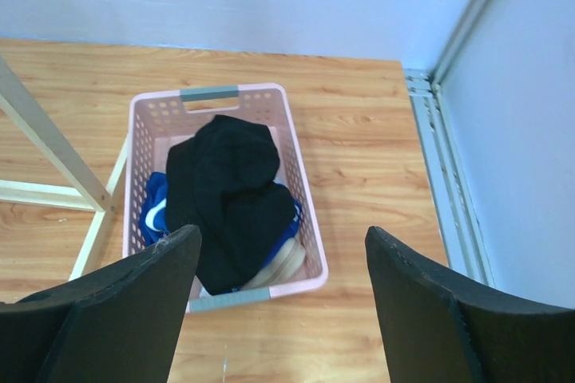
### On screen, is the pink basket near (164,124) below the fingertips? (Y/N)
N.

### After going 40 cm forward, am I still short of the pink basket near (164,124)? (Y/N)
N

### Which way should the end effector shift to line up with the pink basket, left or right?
Looks like left.

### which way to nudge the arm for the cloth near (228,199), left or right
Confirmed: left.

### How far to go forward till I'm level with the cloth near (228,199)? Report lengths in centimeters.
Close to 13.7 cm.

